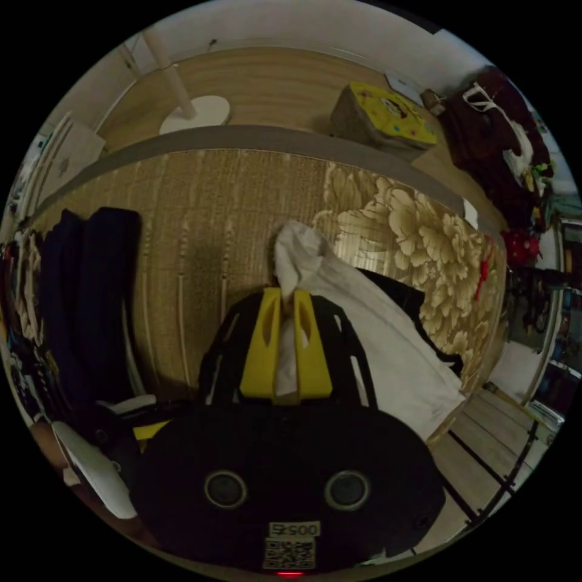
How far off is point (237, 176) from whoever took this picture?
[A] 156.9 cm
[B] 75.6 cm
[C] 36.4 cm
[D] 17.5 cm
[D] 17.5 cm
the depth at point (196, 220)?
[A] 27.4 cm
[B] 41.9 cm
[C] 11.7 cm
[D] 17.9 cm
[D] 17.9 cm
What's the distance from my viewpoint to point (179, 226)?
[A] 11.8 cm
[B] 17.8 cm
[B] 17.8 cm
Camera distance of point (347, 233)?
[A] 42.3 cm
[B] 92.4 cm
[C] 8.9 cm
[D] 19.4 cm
[D] 19.4 cm
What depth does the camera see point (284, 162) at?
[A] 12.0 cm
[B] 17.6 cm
[B] 17.6 cm
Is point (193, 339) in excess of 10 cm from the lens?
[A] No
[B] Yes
[B] Yes
